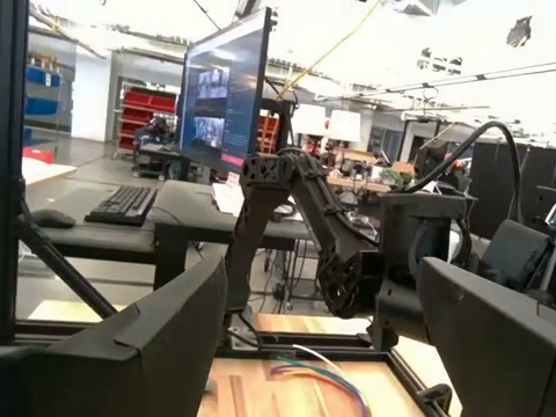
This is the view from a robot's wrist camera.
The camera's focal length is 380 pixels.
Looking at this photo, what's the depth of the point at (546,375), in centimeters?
The range from the camera to the point at (546,375) is 5.8 centimeters.
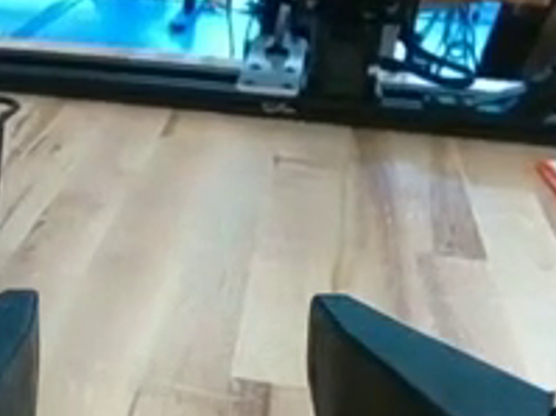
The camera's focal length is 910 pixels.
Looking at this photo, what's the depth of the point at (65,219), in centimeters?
The range from the camera to the point at (65,219) is 47.8 centimeters.
